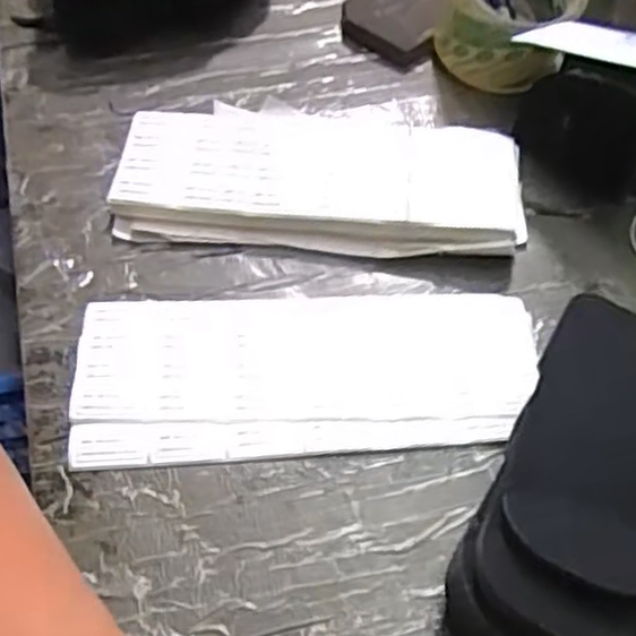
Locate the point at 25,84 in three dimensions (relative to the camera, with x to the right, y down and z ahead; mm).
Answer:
(-212, -170, 585)

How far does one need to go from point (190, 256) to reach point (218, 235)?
22 mm

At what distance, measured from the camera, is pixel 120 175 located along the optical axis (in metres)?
0.526

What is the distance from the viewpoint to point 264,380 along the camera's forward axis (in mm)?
463

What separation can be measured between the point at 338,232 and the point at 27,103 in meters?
0.245

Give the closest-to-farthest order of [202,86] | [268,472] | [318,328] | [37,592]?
[37,592], [268,472], [318,328], [202,86]

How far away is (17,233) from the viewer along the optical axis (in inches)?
20.30

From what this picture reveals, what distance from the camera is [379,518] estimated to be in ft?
1.406

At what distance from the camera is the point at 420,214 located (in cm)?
50.6

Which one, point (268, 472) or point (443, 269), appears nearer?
point (268, 472)

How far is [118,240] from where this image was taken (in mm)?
518

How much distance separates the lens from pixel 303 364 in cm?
47.0

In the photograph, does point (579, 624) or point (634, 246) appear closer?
point (579, 624)

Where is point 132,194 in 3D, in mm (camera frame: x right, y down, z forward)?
(-119, -80, 518)

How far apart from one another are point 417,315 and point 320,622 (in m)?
0.187

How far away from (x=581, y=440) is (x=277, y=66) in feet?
1.199

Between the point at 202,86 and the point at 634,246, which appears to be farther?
the point at 202,86

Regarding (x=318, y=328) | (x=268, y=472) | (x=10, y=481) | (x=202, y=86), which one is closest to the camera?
(x=10, y=481)

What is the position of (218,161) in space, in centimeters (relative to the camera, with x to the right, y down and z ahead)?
(-6.4, -10.2, 52.6)

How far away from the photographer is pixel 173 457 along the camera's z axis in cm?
44.0

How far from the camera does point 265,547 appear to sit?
0.417 m

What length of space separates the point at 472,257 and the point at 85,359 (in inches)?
9.58

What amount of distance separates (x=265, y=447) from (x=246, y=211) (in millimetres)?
157
